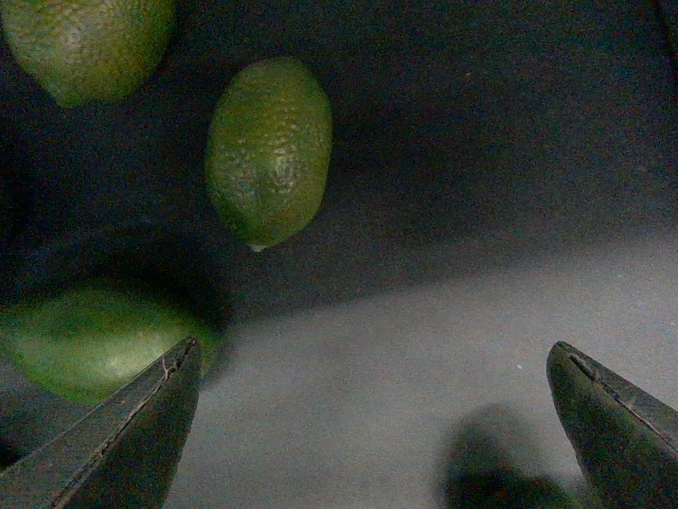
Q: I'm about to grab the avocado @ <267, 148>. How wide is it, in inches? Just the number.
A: 1.9
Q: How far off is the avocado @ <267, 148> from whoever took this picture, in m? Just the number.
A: 0.158
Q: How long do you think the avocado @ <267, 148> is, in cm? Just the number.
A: 8.2
